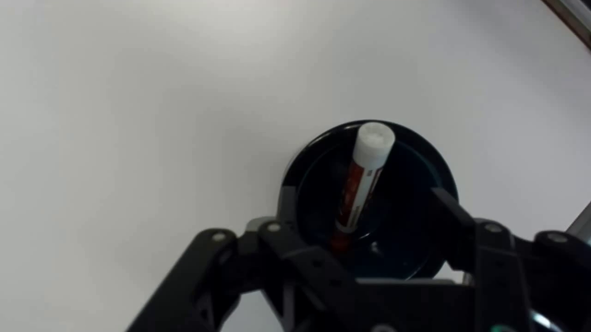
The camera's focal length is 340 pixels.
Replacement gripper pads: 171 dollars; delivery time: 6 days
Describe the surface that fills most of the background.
A plain, smooth, whitish surface

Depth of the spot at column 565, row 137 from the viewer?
Approximately 28.7 centimeters

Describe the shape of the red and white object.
It is a slim cylinder, like a short stick.

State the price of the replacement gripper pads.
171 dollars

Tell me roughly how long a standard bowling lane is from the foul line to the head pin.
It is about 18.3 metres, or 60 feet, long.

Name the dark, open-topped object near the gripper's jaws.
A dark bowl or cup

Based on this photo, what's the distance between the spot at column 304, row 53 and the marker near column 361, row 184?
Approximately 13.3 centimeters

